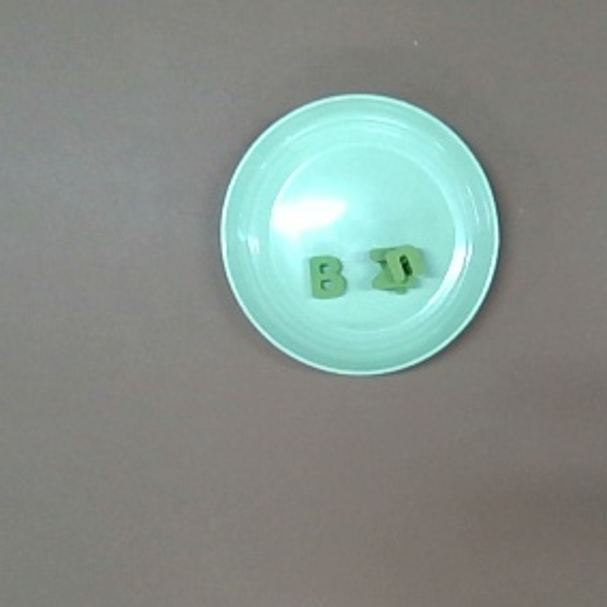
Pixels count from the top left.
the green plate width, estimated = 0.20 metres
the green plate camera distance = 0.62 metres
